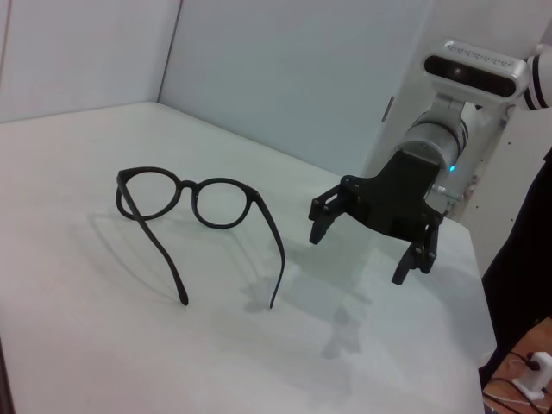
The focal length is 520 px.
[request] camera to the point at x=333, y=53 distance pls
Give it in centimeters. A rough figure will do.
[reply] 85
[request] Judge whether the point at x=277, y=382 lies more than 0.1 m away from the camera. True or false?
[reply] True.
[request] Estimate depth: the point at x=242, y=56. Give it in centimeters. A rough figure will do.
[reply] 90
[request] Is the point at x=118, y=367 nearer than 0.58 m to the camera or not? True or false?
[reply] True.
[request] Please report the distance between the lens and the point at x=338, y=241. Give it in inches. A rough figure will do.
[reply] 25
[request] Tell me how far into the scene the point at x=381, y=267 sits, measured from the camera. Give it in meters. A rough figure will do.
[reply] 0.59
